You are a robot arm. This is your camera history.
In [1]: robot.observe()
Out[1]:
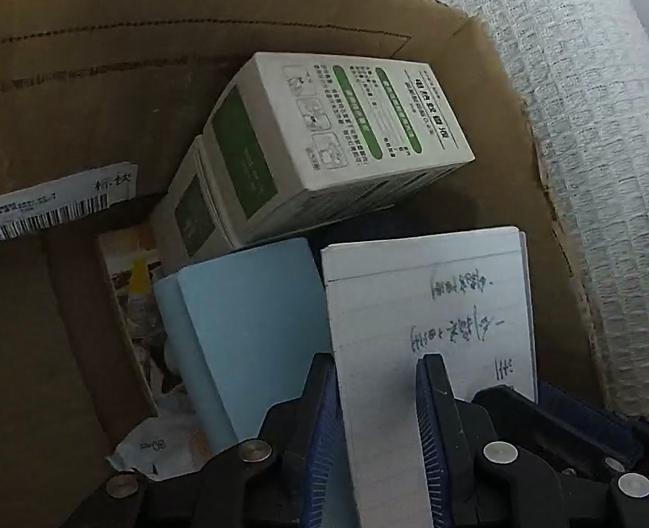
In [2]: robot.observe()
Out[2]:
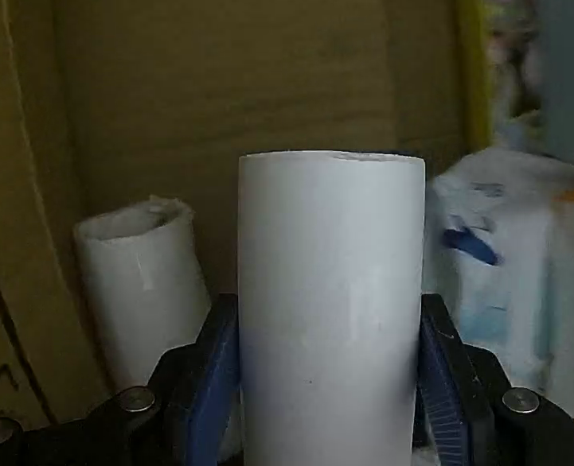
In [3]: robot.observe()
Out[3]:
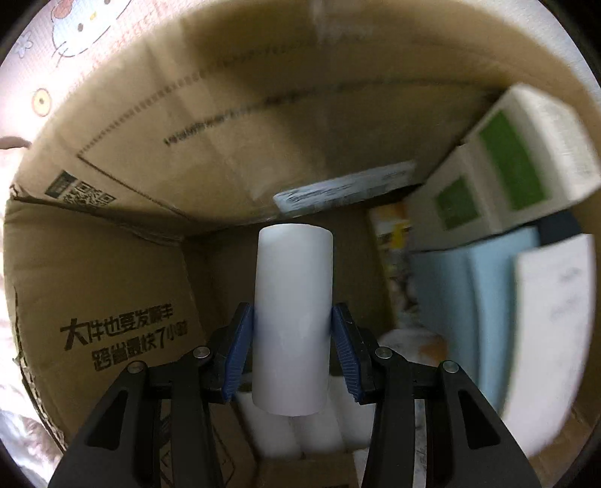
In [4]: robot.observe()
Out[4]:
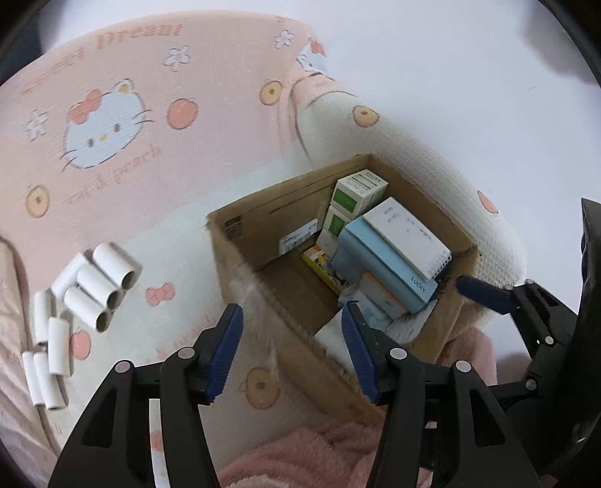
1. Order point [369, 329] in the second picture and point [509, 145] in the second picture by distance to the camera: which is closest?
Point [369, 329] in the second picture.
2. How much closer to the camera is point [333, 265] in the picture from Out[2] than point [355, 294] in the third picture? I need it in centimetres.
9.0 cm.
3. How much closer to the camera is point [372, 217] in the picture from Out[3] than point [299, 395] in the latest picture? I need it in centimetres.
9.9 cm.
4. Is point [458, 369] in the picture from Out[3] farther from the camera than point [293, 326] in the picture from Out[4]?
No.
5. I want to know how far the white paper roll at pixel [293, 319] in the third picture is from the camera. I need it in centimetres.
10.4 cm.
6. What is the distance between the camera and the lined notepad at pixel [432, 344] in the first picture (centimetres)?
12.9 cm.
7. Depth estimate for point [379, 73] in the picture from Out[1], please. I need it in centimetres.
15.1 cm.
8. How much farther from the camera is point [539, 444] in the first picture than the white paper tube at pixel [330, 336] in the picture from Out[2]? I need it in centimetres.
2.3 cm.
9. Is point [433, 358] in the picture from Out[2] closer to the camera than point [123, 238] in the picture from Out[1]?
Yes.
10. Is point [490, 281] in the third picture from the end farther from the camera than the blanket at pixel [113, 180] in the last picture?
No.
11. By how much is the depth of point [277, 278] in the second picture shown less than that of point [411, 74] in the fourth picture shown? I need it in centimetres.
26.5 cm.
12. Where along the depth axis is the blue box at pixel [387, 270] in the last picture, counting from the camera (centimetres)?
29.1 cm.
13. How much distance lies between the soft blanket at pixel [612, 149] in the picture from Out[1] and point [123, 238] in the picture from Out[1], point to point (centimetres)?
25.4 cm.
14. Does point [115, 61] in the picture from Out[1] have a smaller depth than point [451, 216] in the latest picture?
Yes.
